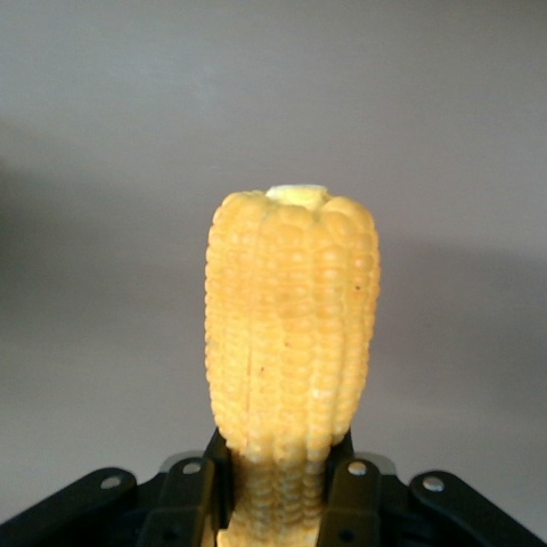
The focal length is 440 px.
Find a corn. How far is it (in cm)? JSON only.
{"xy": [293, 264], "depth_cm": 10.9}
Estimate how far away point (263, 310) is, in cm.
11.1
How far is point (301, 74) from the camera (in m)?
0.423
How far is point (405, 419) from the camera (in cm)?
51.2
